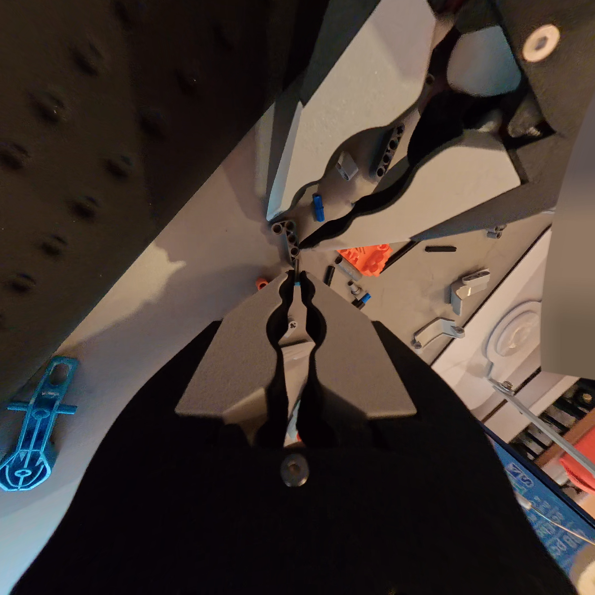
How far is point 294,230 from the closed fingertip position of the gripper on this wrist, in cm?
2.6

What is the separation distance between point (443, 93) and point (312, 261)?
105 millimetres

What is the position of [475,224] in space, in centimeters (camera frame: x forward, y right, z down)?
(9.7, 6.9, -2.8)

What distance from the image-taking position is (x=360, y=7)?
68mm

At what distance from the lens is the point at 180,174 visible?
0.11m

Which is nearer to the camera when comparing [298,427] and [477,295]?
[298,427]

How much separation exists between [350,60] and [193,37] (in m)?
0.06

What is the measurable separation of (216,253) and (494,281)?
271mm

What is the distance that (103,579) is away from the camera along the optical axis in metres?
0.04

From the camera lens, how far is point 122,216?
10.9cm

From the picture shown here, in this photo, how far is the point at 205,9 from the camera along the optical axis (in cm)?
9.1

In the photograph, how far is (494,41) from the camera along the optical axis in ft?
0.24

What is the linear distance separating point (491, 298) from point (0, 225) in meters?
0.36

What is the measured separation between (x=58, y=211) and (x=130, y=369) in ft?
0.33

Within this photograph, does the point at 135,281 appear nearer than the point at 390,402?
No

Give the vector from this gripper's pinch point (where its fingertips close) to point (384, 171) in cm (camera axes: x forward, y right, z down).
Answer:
(0.3, 5.4, -6.4)

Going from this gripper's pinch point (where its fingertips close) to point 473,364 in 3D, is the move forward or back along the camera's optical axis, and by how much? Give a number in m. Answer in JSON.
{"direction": "forward", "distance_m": 0.151}

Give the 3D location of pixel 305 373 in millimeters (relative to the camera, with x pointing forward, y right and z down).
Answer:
(215, 7, 66)

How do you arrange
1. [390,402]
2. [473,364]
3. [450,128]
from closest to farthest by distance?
[390,402] < [450,128] < [473,364]

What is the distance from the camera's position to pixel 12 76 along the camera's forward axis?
0.08 m

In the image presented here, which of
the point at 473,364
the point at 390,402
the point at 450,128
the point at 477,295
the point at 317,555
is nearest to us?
the point at 317,555

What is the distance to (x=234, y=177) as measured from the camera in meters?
0.13

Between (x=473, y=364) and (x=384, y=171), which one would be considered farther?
(x=473, y=364)

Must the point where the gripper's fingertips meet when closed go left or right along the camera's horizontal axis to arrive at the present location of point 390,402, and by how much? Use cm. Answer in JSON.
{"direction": "right", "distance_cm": 2.4}

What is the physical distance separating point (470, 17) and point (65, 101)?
127 millimetres

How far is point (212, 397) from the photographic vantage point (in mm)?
67

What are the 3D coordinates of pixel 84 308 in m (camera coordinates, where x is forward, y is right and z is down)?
(0.125, -0.106, 0.006)
